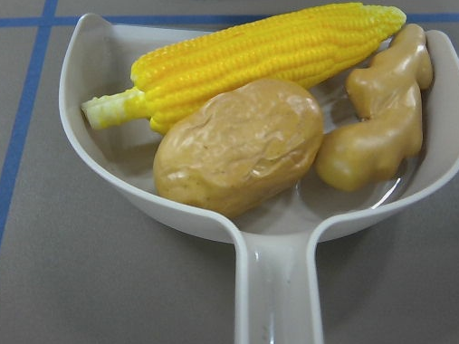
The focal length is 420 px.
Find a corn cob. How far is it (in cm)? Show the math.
Location: (304, 45)
Endpoints: (85, 114), (404, 14)
Size in pixels = √((404 - 85)² + (114 - 14)²) = 334 px
Physical size ≈ 20.3 cm
Distance = focal length · physical size / size in pixels = 420 · 20.3 / 334 = 25.5 cm
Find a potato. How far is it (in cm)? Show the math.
Location: (245, 147)
Endpoints: (211, 99), (266, 199)
Size in pixels = √((266 - 211)² + (199 - 99)²) = 114 px
Physical size ≈ 5.8 cm
Distance = focal length · physical size / size in pixels = 420 · 5.8 / 114 = 21.4 cm
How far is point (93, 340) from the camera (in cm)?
22.2
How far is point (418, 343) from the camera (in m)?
0.226
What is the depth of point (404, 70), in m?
0.248
